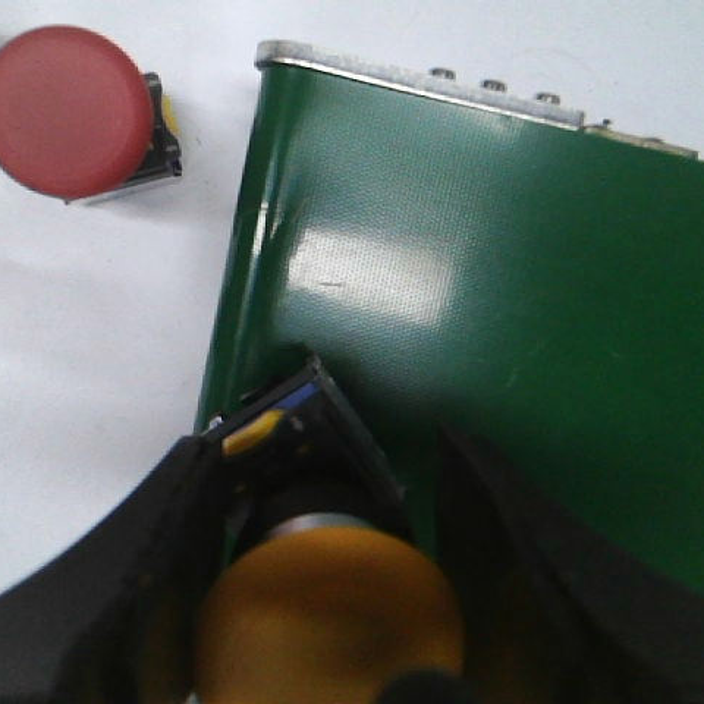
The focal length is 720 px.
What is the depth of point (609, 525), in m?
0.193
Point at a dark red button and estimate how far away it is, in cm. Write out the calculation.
Pixel: (63, 99)
Edges: (6, 171), (124, 54)
Span in pixels = sqrt((124 - 6)^2 + (171 - 54)^2) = 166 px
Physical span ≈ 3.8 cm
Depth = focal length * physical span / span in pixels = 720 * 3.8 / 166 = 16.5 cm
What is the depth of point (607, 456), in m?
0.191
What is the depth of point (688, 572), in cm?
19.7
